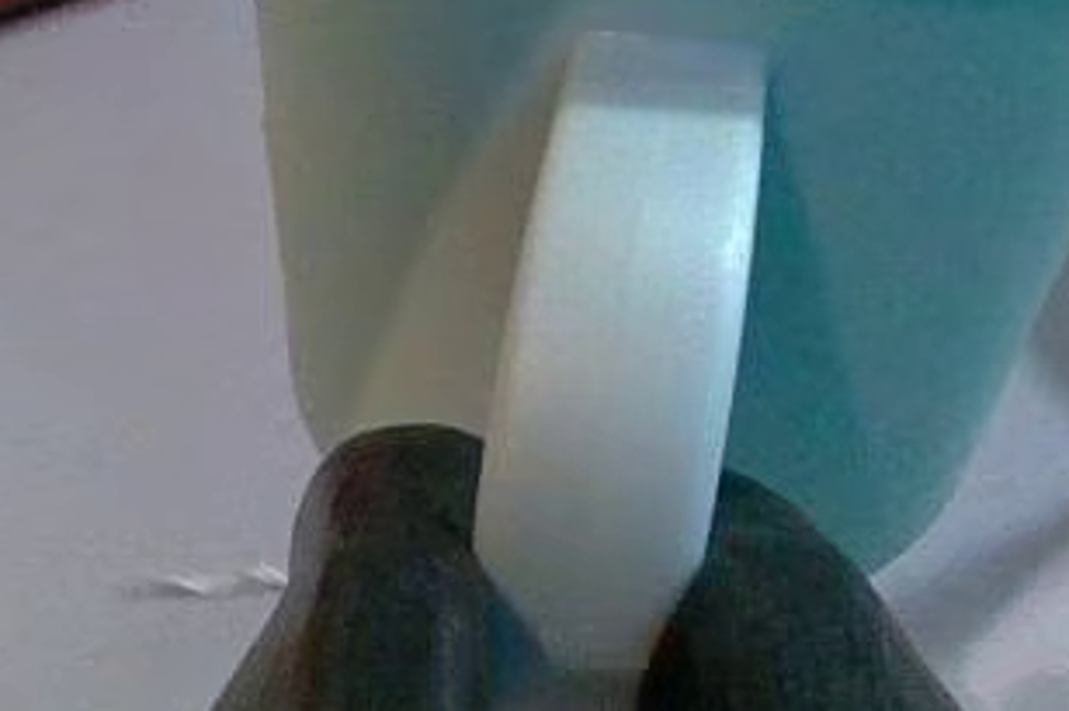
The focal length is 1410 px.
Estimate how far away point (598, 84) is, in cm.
8.4
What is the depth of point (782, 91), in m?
0.09
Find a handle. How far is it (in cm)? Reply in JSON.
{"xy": [623, 320], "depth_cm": 7.6}
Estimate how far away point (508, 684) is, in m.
0.08
